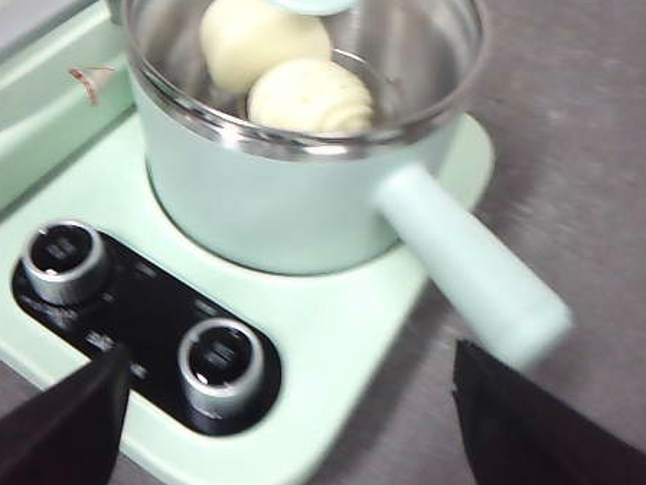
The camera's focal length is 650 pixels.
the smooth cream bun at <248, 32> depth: 0.302 meters
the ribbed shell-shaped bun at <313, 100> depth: 0.282 meters
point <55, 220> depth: 0.307 meters
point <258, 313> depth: 0.291 meters
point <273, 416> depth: 0.265 meters
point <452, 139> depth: 0.279 meters
